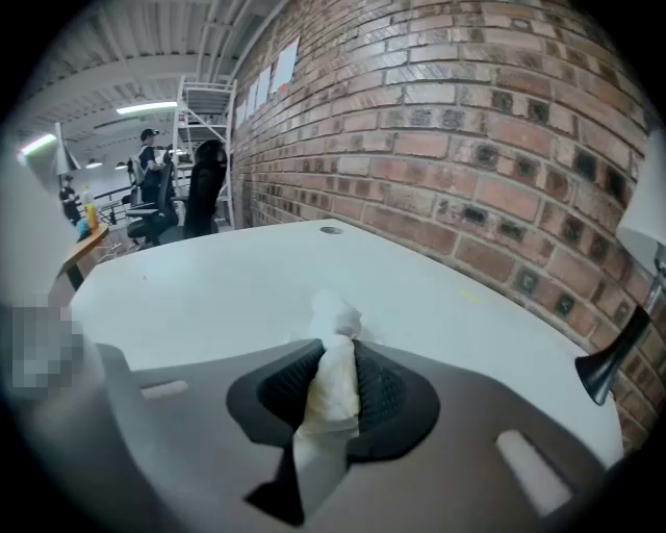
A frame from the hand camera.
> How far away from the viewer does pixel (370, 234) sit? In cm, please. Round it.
approx. 39 cm
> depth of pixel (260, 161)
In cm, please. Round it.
approx. 82 cm
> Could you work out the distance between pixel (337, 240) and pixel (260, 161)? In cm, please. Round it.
approx. 90 cm
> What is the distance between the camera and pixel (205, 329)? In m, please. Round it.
approx. 0.11 m
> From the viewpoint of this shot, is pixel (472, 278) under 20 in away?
yes
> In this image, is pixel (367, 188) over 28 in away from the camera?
no
